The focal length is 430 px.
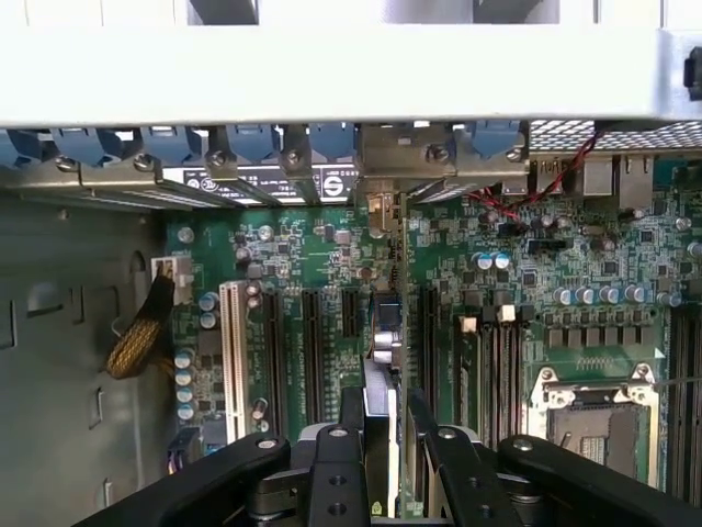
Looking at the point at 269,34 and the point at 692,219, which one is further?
the point at 692,219

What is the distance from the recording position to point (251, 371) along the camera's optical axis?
23.0 cm

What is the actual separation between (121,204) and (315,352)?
0.115 m

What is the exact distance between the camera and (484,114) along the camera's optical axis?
7.8cm

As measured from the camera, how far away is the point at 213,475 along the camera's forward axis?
8.7 centimetres

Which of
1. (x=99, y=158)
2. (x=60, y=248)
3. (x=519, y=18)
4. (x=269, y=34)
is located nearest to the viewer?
(x=269, y=34)

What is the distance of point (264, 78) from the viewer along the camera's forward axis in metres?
0.075

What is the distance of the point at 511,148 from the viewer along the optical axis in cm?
10.9

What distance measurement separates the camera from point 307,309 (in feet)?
0.724

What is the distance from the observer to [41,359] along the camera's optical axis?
0.456 ft

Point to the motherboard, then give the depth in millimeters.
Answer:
(614, 286), 236 millimeters

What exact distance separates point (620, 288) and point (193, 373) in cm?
23.6

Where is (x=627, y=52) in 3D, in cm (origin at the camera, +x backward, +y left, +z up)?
(-7.8, -5.1, 3.9)

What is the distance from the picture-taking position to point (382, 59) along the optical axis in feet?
0.247

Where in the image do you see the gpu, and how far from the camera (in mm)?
(381, 331), 149 mm

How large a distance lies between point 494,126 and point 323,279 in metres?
0.141

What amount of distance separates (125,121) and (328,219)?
6.13 inches

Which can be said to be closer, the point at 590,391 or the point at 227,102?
the point at 227,102

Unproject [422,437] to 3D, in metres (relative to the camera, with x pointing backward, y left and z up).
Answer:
(-0.111, -0.019, -0.044)
